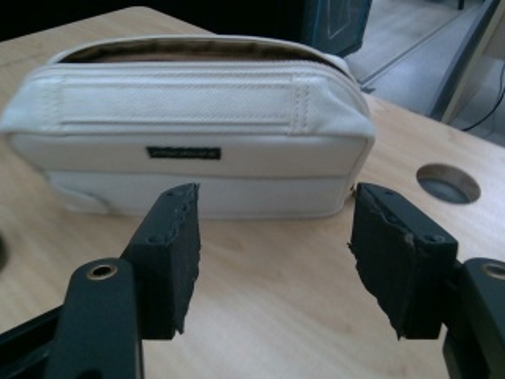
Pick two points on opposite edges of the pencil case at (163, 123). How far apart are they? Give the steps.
True size: about 20.6 cm
Edge pixels: (1, 117), (373, 132)
Apparent size = sqrt((373 - 1)^2 + (132 - 117)^2) = 372 px
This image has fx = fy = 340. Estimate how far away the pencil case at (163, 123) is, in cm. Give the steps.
Depth = focal length * true size / apparent size = 340 * 20.6 / 372 = 18.8 cm
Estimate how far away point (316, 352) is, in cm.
18.6
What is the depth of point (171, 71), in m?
0.183
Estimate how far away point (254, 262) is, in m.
0.225
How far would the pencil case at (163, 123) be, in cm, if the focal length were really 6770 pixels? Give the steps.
Depth = focal length * true size / apparent size = 6770 * 20.6 / 372 = 374.9 cm
